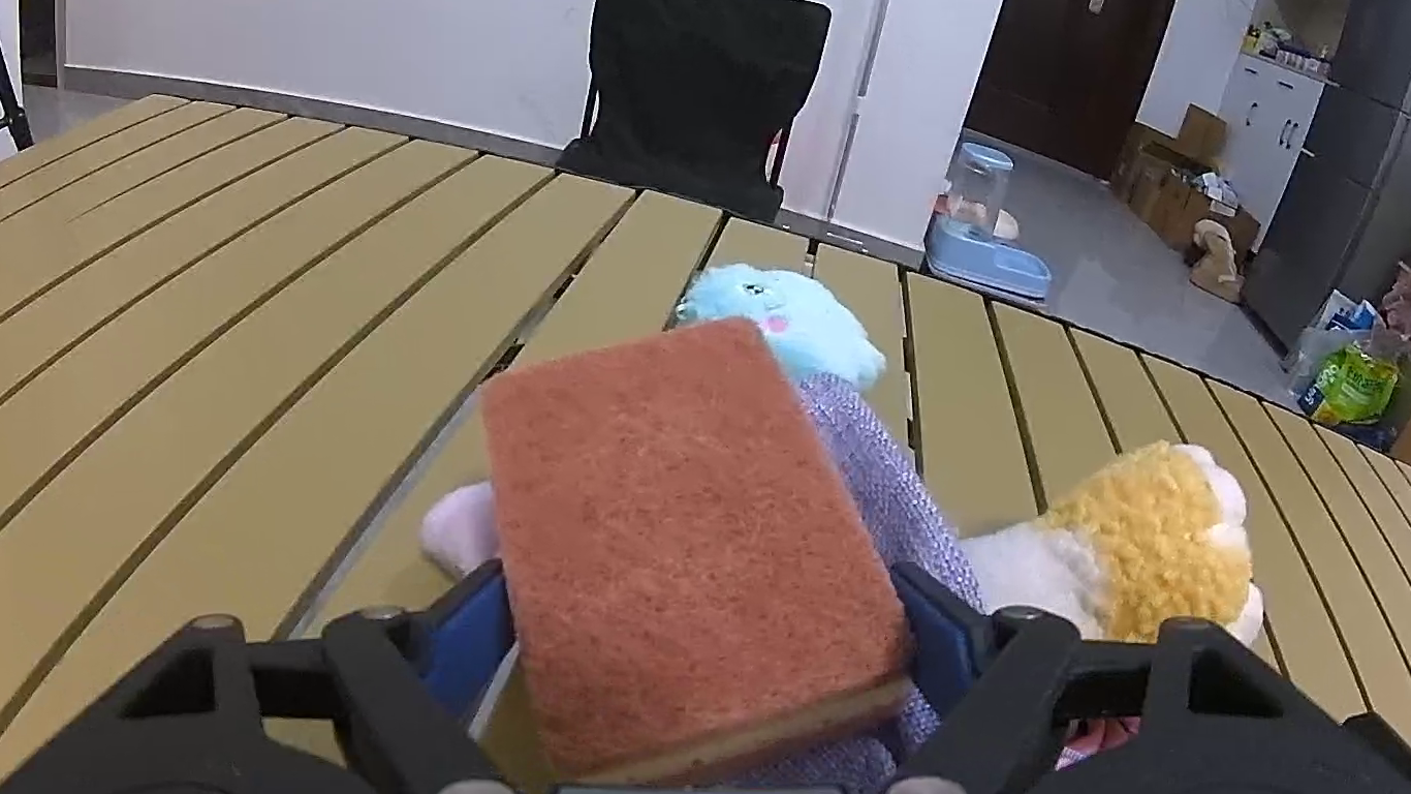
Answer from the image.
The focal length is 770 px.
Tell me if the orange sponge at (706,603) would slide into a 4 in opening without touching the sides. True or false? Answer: true
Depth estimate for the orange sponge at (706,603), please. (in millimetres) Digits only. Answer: 129
